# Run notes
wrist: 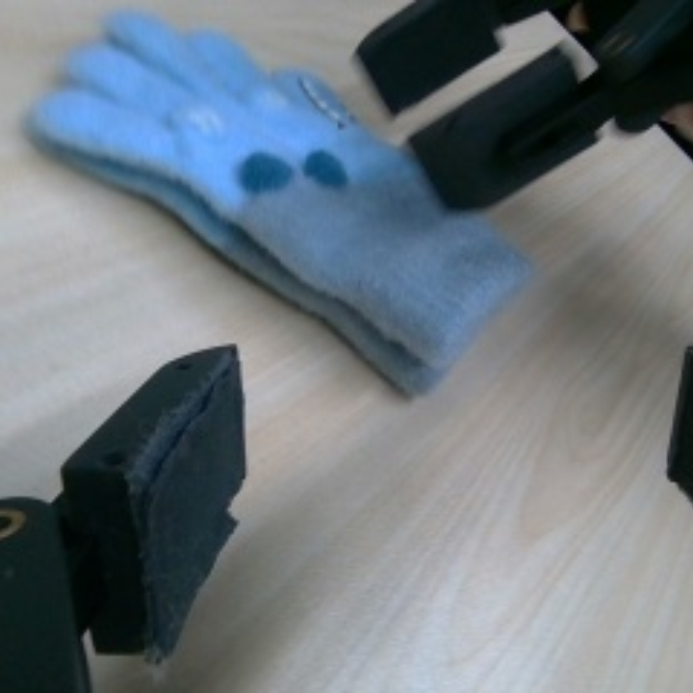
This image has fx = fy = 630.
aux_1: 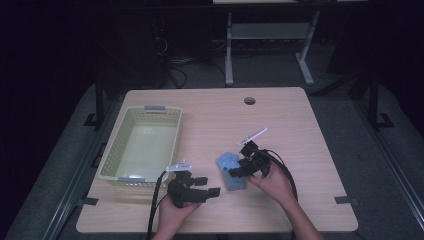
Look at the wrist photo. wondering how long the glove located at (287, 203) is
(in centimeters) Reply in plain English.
Somewhere around 13.1cm.
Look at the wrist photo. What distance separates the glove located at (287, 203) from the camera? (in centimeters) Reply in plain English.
15.9cm or so.
